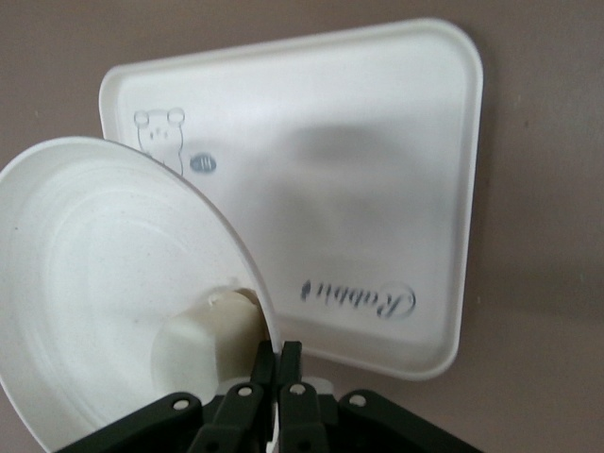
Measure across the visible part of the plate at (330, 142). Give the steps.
True span: about 23.5 cm
Edges: (283, 41), (332, 359)
Span in pixels = sqrt((332 - 283)^2 + (359 - 41)^2) = 322 px
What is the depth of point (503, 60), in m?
0.19
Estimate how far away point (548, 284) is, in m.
0.21
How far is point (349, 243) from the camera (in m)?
0.25
